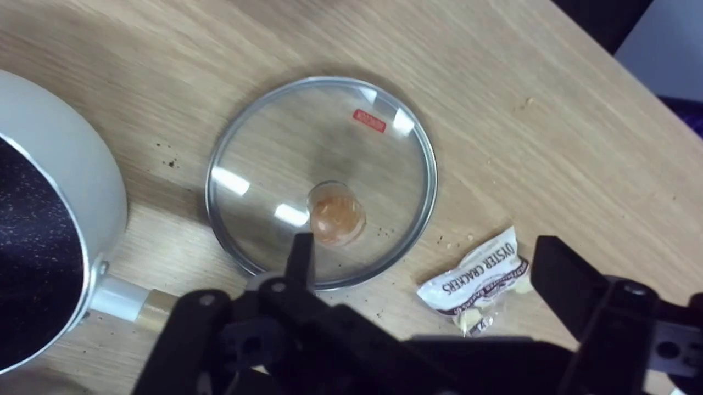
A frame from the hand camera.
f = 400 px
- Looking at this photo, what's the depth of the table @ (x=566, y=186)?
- 35.3 centimetres
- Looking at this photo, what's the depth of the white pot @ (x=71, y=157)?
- 20.9 centimetres
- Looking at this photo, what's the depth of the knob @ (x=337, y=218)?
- 25.0 centimetres
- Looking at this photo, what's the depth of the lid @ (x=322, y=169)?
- 29.9 centimetres
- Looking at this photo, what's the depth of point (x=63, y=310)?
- 25.0 centimetres
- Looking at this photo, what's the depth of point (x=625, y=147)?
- 35.1 centimetres
